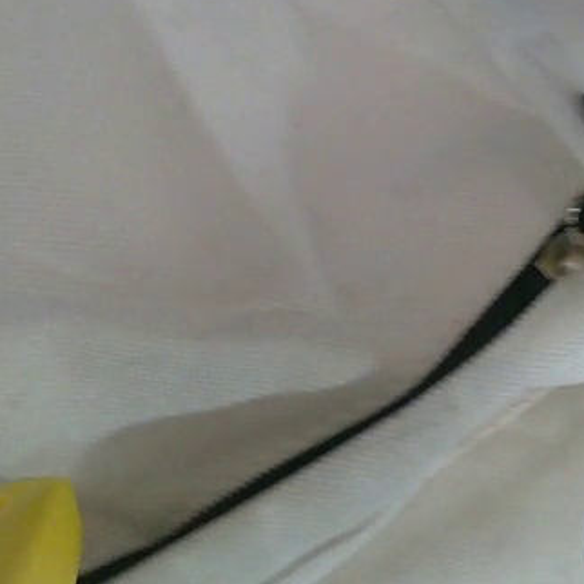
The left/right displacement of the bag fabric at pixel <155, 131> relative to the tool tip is 4.2 cm left.
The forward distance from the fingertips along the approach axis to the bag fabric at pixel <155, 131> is 9.2 cm.
